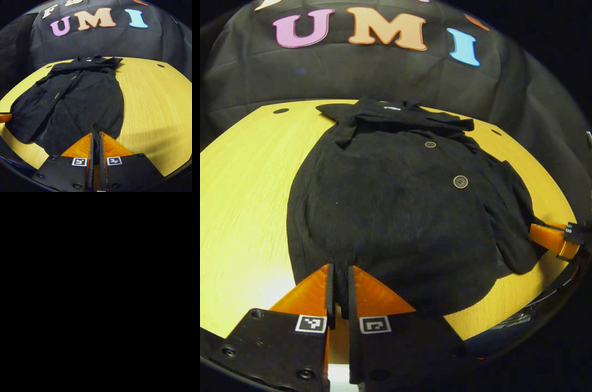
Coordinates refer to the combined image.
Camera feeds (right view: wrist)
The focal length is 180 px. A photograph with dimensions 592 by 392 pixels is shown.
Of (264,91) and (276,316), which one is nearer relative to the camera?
(276,316)

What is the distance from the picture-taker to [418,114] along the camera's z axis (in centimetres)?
39.8

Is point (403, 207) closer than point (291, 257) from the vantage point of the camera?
No

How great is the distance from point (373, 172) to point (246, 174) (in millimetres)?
187

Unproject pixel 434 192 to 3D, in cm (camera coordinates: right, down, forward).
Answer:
(5.0, -0.5, 21.8)

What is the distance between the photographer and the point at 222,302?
0.063 metres

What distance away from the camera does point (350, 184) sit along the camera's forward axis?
0.197m

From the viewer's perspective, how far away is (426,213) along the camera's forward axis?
19.0 centimetres

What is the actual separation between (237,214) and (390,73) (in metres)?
0.791

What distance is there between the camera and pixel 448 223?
0.610ft

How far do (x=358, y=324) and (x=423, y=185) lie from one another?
190mm

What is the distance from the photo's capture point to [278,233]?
0.138 meters

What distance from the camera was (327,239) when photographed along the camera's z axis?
0.470ft

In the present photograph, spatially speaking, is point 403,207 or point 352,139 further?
point 352,139

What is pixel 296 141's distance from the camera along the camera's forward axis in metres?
0.257

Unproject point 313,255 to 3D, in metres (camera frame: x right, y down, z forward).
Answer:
(-0.068, 0.059, 0.129)

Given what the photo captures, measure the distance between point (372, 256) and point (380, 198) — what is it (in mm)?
76
